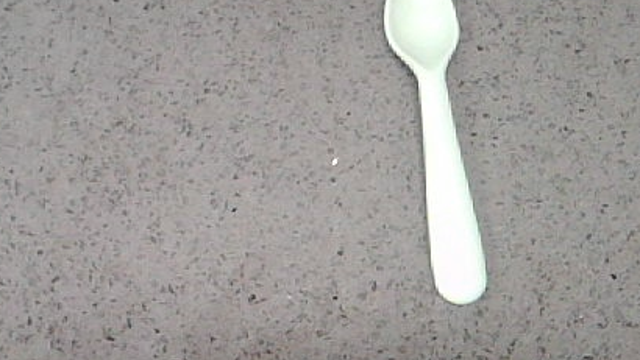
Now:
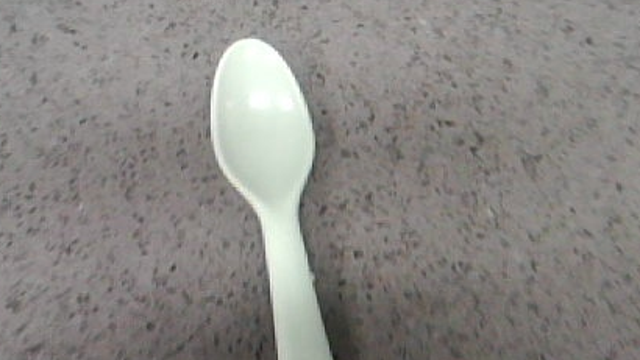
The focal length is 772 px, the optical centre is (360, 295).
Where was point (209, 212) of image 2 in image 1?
[377, 79]
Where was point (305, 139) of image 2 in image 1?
[452, 27]
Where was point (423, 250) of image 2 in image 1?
[537, 116]
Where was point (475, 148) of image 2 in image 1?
[578, 51]
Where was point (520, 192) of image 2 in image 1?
[613, 82]
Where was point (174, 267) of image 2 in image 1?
[349, 113]
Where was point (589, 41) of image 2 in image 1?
out of view
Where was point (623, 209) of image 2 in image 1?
out of view
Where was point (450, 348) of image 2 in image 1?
[556, 187]
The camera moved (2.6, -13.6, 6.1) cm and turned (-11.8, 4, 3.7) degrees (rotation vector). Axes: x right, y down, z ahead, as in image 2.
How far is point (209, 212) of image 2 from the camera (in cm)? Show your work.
Same point in image 1: (377, 79)
Lens distortion: small
With the camera's turn undone = (377, 79) rotated by (11.8, -4, -3.7) degrees = (301, -105)
Parallax in y = -105 - 212 = -317 px
Pixels from centre = -105 - 295 = -400 px
Depth = (focal length * move down - pixels from centre * move ahead) / parallax = (772 * (-13.6) - (-400) * 6.1) / (-317) = (-10499.2 - (-2440)) / (-317) = -8059.2 / (-317) = 25.4 cm
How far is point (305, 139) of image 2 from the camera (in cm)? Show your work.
Same point in image 1: (452, 27)
Lens distortion: small
With the camera's turn undone = (452, 27) rotated by (11.8, -4, -3.7) degrees = (380, -170)
Parallax in y = -170 - 139 = -309 px
Pixels from centre = -170 - 295 = -465 px
Depth = (focal length * move down - pixels from centre * move ahead) / parallax = (772 * (-13.6) - (-465) * 6.1) / (-309) = (-10499.2 - (-2836.5)) / (-309) = -7662.7 / (-309) = 24.8 cm
